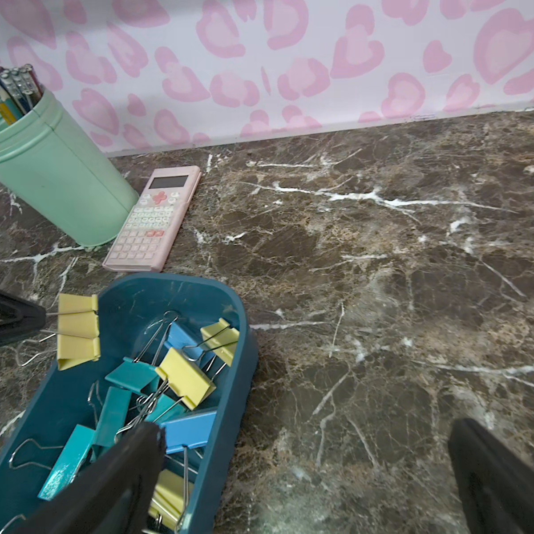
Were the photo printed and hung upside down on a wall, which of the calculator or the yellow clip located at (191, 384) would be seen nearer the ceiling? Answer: the yellow clip
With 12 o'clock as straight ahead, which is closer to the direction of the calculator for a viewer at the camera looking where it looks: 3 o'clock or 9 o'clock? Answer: 9 o'clock
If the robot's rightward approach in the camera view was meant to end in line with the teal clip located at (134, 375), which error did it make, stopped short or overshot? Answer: overshot
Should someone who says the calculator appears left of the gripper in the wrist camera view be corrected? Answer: no
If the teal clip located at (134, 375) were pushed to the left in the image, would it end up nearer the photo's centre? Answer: no
